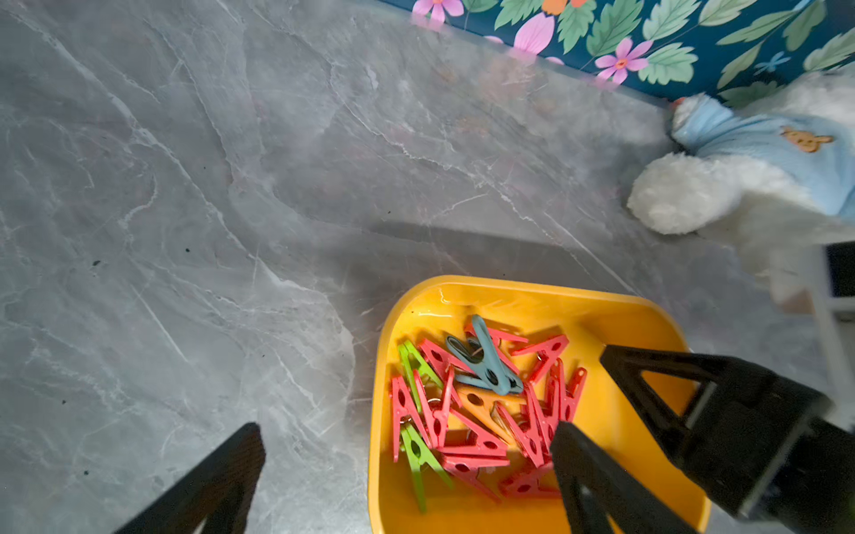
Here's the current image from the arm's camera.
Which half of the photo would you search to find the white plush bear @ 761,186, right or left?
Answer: Right.
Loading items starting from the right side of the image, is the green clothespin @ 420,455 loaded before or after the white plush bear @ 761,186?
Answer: After.
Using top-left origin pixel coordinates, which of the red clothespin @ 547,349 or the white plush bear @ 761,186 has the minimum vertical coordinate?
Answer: The white plush bear.
